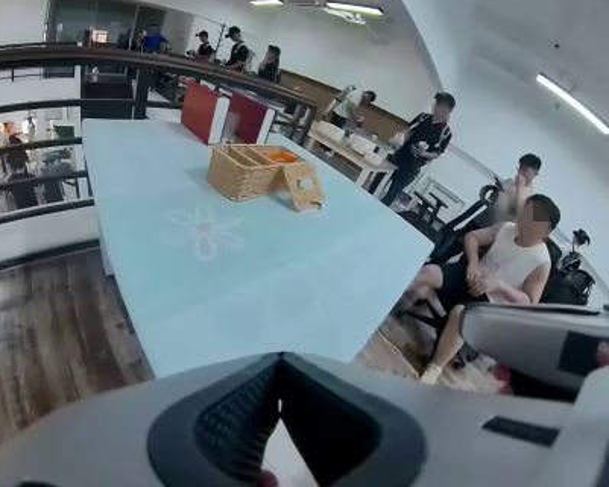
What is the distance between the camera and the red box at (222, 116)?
About 68.1 centimetres.
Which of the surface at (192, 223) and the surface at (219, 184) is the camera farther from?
The surface at (219, 184).
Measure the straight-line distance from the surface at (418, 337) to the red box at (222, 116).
About 190.5 centimetres.
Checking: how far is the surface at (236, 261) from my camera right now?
About 38.2 centimetres.
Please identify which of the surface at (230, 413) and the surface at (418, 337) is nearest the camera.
The surface at (230, 413).
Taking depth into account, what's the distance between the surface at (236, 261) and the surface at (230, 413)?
About 32.9 centimetres.
